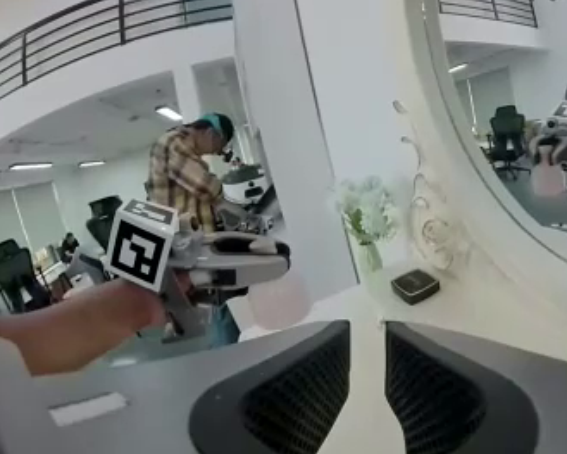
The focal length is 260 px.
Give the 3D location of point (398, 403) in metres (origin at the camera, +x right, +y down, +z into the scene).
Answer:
(0.042, 0.076, 0.093)

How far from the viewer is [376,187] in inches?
20.28

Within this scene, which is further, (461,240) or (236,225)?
(236,225)

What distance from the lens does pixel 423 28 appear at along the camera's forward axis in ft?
0.84

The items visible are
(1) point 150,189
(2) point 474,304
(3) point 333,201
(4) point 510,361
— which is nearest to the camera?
(4) point 510,361

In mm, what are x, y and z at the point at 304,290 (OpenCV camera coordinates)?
(25, 85, 351)

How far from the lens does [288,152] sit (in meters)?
1.07

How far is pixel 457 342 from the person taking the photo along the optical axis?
0.262 ft

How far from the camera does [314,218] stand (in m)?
1.16

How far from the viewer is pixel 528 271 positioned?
22.3 cm

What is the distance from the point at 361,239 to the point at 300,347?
20.48 inches

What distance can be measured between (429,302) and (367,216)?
0.20 metres

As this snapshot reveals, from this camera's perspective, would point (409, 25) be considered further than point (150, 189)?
No

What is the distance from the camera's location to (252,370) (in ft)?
0.26

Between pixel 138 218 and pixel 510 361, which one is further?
pixel 138 218

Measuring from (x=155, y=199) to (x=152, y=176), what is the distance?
0.12m

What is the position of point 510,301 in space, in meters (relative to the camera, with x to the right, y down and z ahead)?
(0.307, 0.120, 0.273)

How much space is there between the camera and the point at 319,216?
1.16 meters

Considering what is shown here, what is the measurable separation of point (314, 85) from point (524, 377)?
1.14 meters

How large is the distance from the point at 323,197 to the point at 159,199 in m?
0.84

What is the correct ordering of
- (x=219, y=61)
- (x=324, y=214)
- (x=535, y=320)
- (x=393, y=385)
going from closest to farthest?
(x=393, y=385) → (x=535, y=320) → (x=324, y=214) → (x=219, y=61)

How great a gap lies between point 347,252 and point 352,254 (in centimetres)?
3.1

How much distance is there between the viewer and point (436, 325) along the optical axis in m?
0.33
